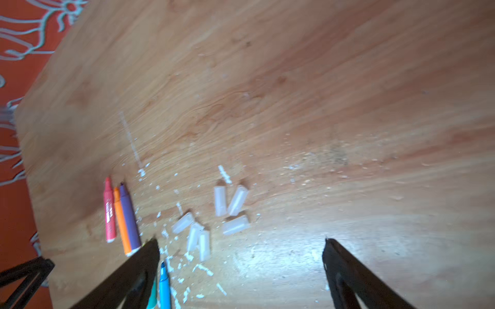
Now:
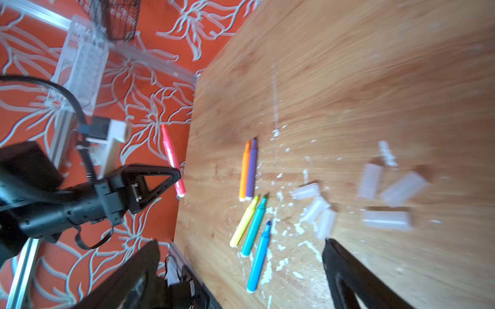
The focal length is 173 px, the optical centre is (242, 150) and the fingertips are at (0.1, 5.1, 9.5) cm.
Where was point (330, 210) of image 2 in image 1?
[205, 231]
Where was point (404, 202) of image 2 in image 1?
[241, 207]
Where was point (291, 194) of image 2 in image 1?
[173, 229]
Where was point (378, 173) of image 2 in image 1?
[223, 191]
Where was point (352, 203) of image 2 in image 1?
[216, 219]
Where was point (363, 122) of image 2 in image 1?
[205, 152]
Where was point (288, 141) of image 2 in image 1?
[156, 178]
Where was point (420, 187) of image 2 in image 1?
[245, 195]
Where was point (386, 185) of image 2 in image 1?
[230, 199]
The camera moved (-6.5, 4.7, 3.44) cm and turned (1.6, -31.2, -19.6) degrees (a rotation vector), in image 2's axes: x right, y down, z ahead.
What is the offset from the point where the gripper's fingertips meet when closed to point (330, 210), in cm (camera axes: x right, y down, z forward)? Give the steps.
Same point in image 1: (205, 231)
Lens distortion: small
With the camera's turn undone = (205, 231) rotated by (-1.6, 31.2, 19.6) degrees = (273, 235)
Disparity in x = 273 - 330 = -57 px
Pixels from centre = 273 - 242 = 31 px
Depth = (focal length × move right - pixels from centre × move ahead) / disparity = (173 × (-6.5) - 31 × 3.44) / (-57) = (-1124.5 - 106.64) / (-57) = -1231.14 / (-57) = 21.6 cm
Right of the camera ≈ 11.1 cm
Down from the camera ≈ 6.9 cm
Offset = (right, down, depth) - fingertips = (11.1, 6.9, 21.6) - (0.1, 5.1, 9.5) = (11.0, 1.8, 12.1) cm
Would the fingertips close on that exact spot? no
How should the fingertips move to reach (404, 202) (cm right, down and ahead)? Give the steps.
Same point in image 1: (241, 207)
Lens distortion: small
With the camera's turn undone = (241, 207) rotated by (-1.6, 31.2, 19.6) degrees = (319, 233)
Disparity in x = 319 - 404 = -85 px
Pixels from centre = 319 - 242 = 77 px
Depth = (focal length × move right - pixels from centre × move ahead) / disparity = (173 × (-6.5) - 77 × 3.44) / (-85) = (-1124.5 - 264.88) / (-85) = -1389.38 / (-85) = 16.3 cm
Right of the camera ≈ 15.3 cm
Down from the camera ≈ 4.5 cm
Offset = (right, down, depth) - fingertips = (15.3, 4.5, 16.3) - (0.1, 5.1, 9.5) = (15.2, -0.6, 6.8) cm
Would the fingertips close on that exact spot? no
